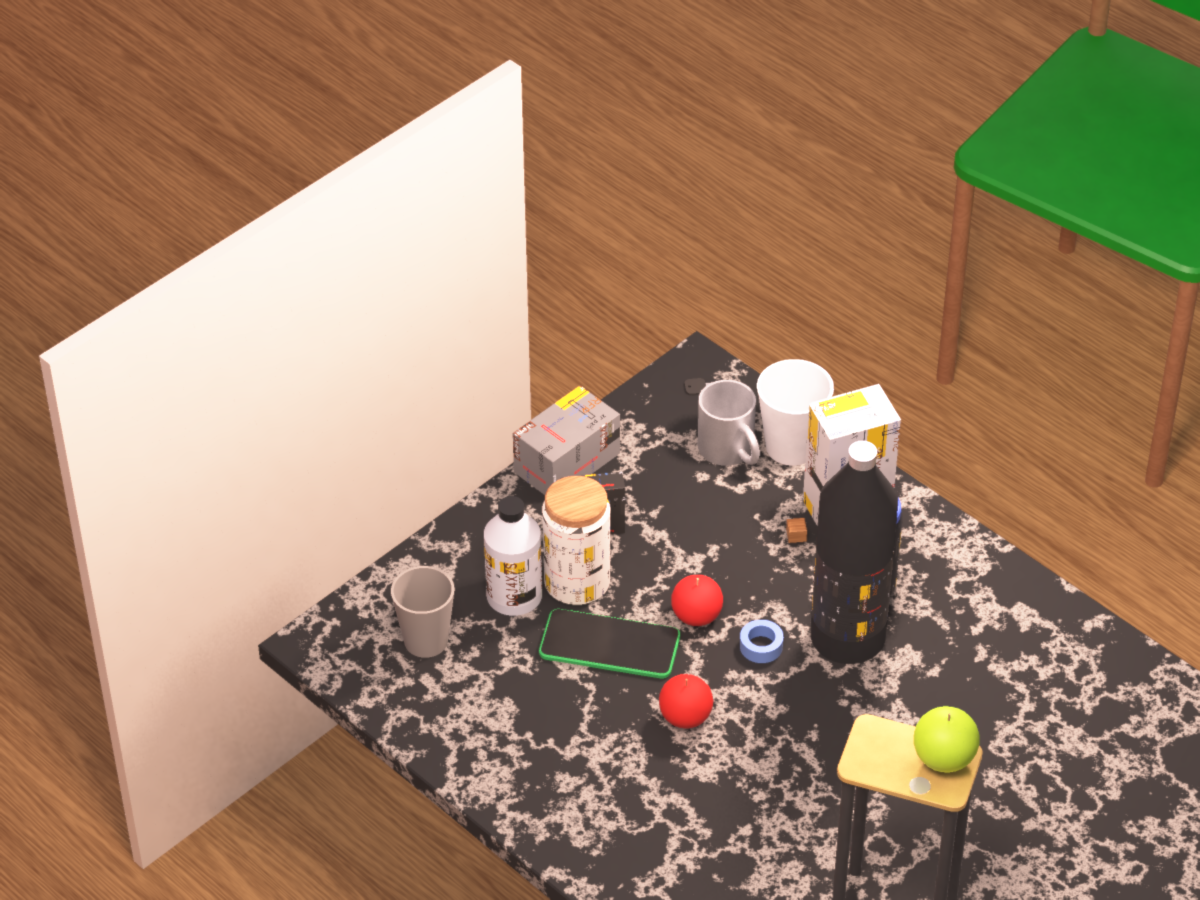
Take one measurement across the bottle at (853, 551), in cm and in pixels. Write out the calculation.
Actual span ~ 8.6 cm
Edges: (816, 549), (893, 555)
Span in the image = sqrt((893 - 816)**2 + (555 - 549)**2) = 77 px
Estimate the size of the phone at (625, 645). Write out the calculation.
Actual span ~ 15.5 cm
Edges: (544, 632), (675, 654)
Span in the image = sqrt((675 - 544)**2 + (654 - 632)**2) = 133 px
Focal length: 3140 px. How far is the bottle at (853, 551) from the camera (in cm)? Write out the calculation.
Distance from the camera = focal length * actual span / span in the image = 3140 * 8.6 / 77 = 350.7 cm
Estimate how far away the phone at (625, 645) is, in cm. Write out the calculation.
Distance from the camera = focal length * actual span / span in the image = 3140 * 15.5 / 133 = 365.9 cm
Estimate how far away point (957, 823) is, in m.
3.298
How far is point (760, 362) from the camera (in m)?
5.037
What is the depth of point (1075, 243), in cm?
520.4
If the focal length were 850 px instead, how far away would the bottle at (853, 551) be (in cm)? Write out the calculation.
Distance from the camera = focal length * actual span / span in the image = 850 * 8.6 / 77 = 94.9 cm
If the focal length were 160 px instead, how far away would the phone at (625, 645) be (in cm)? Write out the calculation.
Distance from the camera = focal length * actual span / span in the image = 160 * 15.5 / 133 = 18.6 cm
